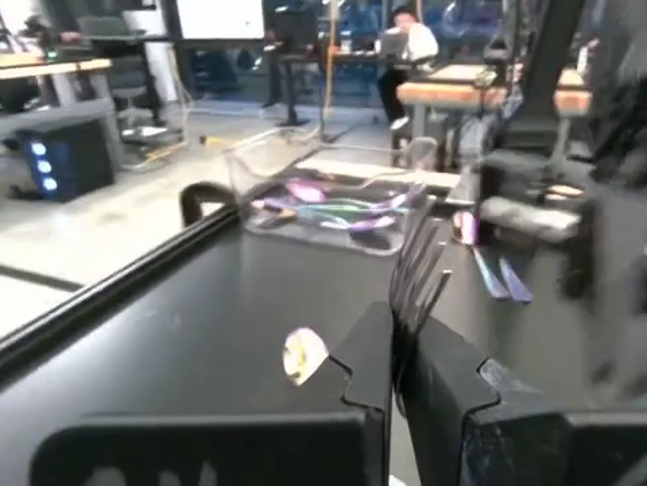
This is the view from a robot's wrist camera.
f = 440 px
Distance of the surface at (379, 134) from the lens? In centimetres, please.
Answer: Approximately 363.5 cm.
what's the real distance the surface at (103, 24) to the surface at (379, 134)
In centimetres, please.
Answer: About 218.6 cm, straight-line.
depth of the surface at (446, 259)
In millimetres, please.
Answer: Around 497 mm.
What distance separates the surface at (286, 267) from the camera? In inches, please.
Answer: I'd estimate 19.7 in.
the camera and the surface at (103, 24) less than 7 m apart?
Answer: yes
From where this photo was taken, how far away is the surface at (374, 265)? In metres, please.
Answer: About 0.498 m.
